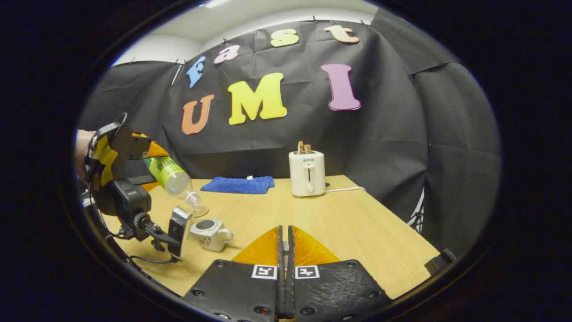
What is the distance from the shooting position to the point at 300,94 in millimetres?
641

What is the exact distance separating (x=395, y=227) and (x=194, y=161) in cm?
111.0

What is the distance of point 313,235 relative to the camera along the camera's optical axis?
0.263m

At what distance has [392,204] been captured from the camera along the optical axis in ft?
1.821

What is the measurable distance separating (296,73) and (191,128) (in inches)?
32.16

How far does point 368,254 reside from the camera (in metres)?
0.165

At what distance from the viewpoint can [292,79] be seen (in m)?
0.636

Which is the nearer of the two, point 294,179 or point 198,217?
point 198,217

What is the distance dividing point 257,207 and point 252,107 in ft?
1.981

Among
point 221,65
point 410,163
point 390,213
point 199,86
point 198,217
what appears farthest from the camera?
point 199,86

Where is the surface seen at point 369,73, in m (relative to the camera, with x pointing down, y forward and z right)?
(-0.547, 0.498, 0.427)

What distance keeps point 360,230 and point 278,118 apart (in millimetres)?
659

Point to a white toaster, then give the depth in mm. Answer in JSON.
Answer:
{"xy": [307, 173], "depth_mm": 476}

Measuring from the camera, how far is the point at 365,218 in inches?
11.52

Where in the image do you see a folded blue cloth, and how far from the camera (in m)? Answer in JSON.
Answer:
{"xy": [237, 184], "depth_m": 0.648}

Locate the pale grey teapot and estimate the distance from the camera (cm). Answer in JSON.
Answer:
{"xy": [210, 233], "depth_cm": 19.2}

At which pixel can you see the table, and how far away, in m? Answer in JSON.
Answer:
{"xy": [358, 233], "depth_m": 0.239}

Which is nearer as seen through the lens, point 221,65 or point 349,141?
point 349,141

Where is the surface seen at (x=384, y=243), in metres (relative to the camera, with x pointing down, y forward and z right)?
(0.167, 0.182, 0.181)

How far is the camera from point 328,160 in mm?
701

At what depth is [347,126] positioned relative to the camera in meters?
0.617
